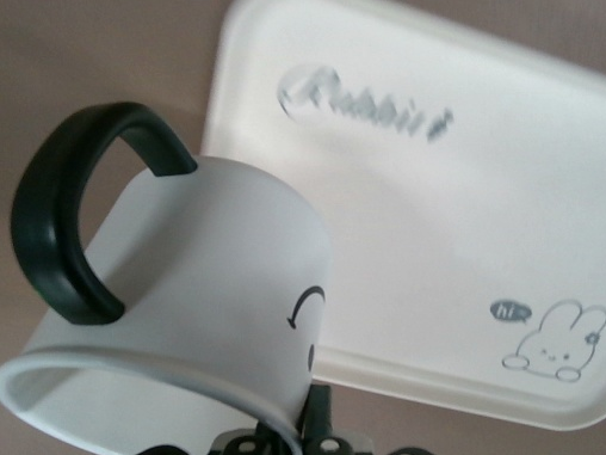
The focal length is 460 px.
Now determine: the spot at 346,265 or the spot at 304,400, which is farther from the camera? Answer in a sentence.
The spot at 346,265 is the farther one.
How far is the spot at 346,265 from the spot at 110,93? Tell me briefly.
approx 154 millimeters
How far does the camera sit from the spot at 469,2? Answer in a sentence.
Its depth is about 210 millimeters.
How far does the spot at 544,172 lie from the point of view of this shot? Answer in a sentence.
I'd say 240 millimeters.
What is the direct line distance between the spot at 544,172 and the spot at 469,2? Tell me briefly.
94 millimeters or so.
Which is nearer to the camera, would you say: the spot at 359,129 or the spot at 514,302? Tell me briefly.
The spot at 359,129.
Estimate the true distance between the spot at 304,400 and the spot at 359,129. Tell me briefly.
Roughly 142 millimeters.
